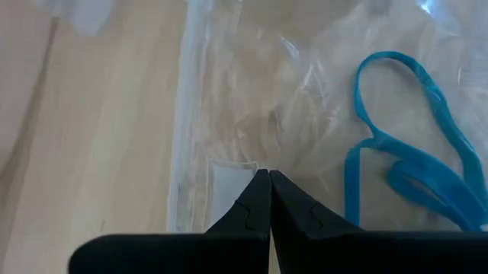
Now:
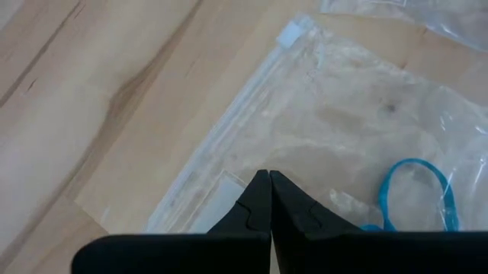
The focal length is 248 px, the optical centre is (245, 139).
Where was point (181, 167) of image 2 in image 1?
hidden
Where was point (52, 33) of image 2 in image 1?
out of view
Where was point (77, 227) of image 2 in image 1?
out of view
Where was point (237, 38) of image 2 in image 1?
[93, 89]
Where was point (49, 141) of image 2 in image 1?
out of view
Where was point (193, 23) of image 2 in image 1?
[43, 86]
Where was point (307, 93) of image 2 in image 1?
[180, 131]
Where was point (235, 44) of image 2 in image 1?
[94, 97]
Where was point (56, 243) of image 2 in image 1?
out of view
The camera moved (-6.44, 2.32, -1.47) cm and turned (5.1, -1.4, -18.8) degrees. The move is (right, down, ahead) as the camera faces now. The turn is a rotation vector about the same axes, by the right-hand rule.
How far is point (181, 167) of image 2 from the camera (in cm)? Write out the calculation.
In image 1: hidden, so can't triangulate
Estimated depth ≈ 14.1 cm
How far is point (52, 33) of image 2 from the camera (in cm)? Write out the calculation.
In image 1: out of view, so can't triangulate
Estimated depth ≈ 17.5 cm
